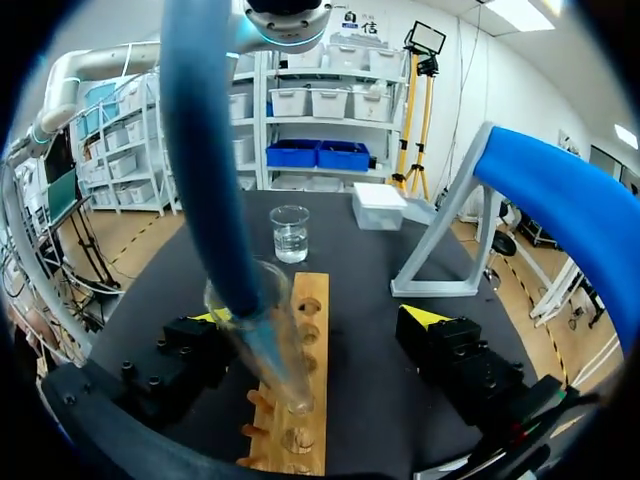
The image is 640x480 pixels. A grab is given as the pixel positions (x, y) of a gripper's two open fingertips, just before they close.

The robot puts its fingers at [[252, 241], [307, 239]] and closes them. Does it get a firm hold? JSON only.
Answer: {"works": false, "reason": "slips"}

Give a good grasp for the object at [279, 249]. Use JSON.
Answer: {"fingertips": [[265, 230], [314, 228]]}

